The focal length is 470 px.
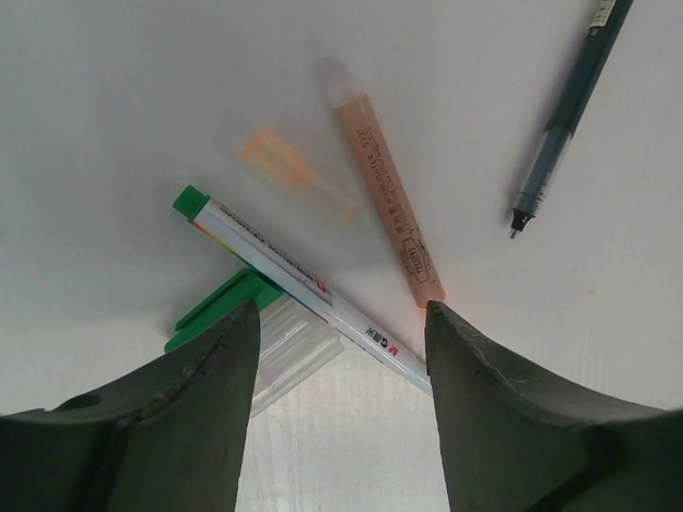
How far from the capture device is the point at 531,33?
158 millimetres

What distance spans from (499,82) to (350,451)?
149mm

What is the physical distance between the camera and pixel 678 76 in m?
0.173

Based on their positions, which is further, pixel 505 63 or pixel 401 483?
pixel 401 483

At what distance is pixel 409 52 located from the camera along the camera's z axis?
152 millimetres

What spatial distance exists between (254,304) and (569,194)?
124 mm

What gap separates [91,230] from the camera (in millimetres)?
146

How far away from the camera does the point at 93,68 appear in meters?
0.135

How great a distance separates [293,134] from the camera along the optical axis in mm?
151

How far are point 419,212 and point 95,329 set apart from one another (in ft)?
0.380

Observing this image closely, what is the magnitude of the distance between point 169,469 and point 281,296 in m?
0.092

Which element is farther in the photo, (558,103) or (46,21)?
(558,103)

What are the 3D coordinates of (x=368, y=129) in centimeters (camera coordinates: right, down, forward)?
(0.9, -4.1, 15.2)

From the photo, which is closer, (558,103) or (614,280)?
(558,103)

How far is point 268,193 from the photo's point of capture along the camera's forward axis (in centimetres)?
15.4

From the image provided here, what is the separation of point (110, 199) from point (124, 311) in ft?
0.122

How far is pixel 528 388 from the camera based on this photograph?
80 mm

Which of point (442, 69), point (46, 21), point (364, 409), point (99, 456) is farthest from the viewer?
point (364, 409)

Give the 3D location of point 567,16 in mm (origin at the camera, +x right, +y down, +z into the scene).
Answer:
(78, -82, 159)

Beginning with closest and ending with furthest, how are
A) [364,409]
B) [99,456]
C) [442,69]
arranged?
[99,456], [442,69], [364,409]

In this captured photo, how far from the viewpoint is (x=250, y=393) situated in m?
0.132

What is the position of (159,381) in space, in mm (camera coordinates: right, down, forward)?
(-33, 23, 85)

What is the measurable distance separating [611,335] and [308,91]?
0.523 feet
